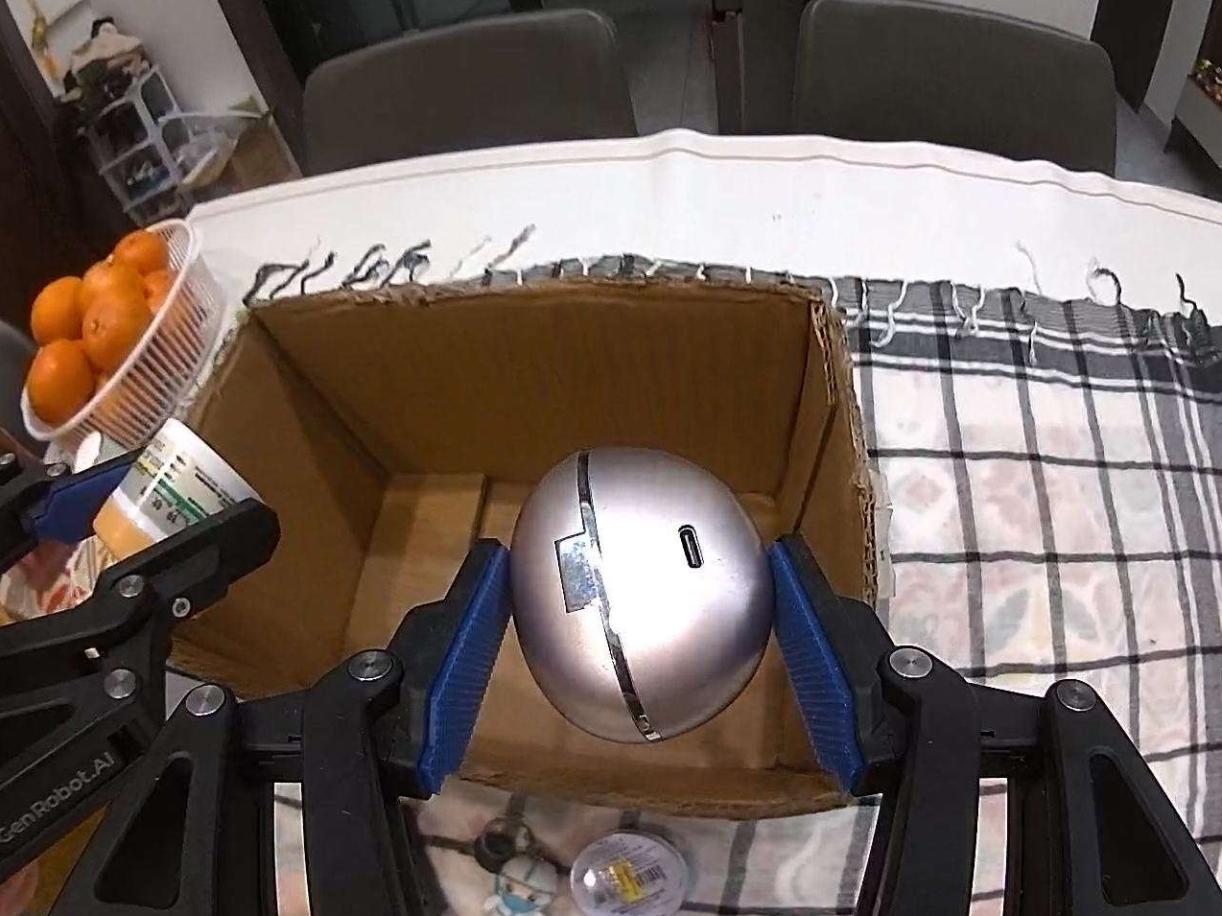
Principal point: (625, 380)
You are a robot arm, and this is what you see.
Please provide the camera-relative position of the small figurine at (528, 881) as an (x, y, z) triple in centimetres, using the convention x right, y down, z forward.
(-4.5, 20.3, 18.4)
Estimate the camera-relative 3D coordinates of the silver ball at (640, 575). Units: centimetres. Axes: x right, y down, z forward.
(0.1, 3.1, 10.0)
